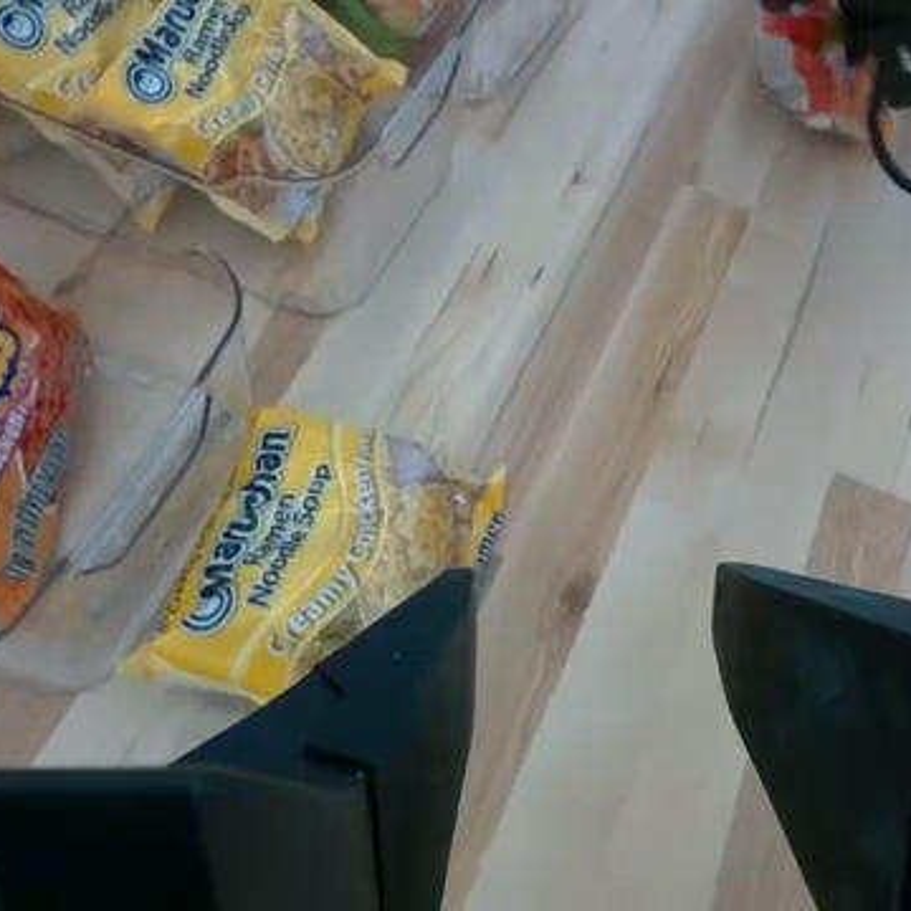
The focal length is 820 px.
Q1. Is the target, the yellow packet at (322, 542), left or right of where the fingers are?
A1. I'd say left.

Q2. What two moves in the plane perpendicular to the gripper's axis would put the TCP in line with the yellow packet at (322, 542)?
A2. It's 8.8 cm left and 8.4 cm down in the gripper's frame.

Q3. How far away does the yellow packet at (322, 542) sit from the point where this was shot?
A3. About 32.1 cm from the camera.

